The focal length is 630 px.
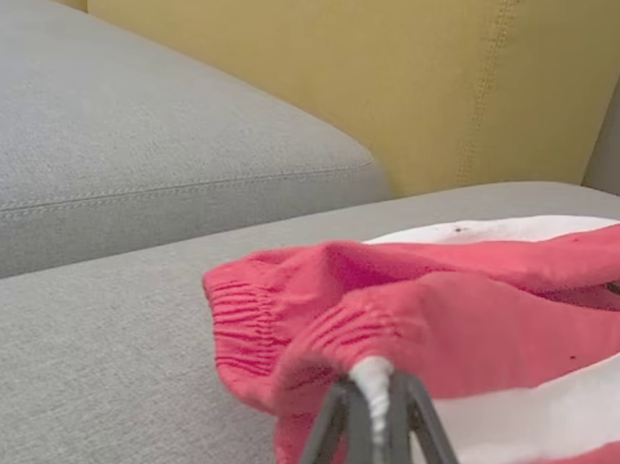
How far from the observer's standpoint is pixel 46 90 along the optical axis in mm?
694

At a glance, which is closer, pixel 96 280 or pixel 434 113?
pixel 96 280

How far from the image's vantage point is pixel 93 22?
1231 millimetres

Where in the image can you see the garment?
(526,330)

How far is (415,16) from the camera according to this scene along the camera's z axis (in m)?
0.78

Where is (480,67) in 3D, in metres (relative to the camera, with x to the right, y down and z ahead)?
(0.194, -0.184, 0.730)

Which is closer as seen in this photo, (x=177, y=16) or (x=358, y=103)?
(x=358, y=103)

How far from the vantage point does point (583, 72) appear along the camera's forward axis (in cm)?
80.6

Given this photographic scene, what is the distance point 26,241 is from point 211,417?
0.35 metres

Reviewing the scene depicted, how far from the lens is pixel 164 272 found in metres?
0.35

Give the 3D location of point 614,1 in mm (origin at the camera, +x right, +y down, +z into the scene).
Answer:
(375, -284, 789)

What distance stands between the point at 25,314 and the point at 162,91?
497 millimetres

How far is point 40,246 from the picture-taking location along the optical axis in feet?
1.70

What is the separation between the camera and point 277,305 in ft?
0.62

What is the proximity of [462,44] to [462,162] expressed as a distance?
131mm

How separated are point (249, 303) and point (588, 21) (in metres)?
0.73

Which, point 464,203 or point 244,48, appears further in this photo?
point 244,48

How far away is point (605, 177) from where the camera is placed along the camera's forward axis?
3.064ft
